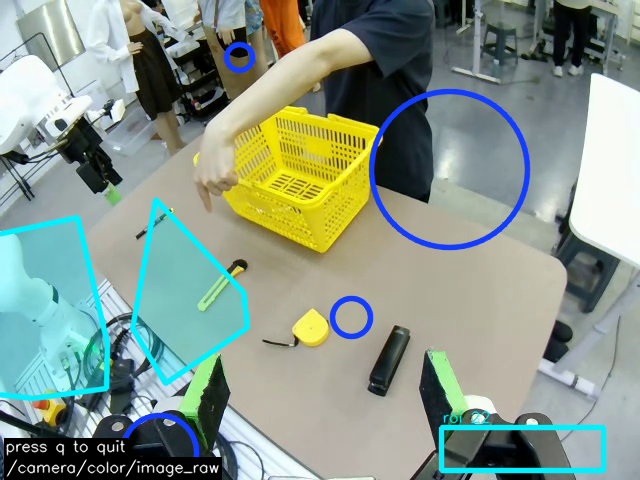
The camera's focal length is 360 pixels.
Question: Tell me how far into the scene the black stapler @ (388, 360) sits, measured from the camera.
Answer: about 0.56 metres

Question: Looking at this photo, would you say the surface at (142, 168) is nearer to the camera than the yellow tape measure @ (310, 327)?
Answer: no

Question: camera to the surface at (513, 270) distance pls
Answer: about 0.67 metres

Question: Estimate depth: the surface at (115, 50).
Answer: about 1.73 metres

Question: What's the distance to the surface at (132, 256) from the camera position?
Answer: about 0.87 metres

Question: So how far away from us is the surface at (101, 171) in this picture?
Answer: about 0.56 metres

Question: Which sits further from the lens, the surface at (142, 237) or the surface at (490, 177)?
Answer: the surface at (490, 177)

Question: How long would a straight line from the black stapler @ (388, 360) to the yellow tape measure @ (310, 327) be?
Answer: about 0.16 metres

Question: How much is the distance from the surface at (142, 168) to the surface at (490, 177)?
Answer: about 2.72 metres

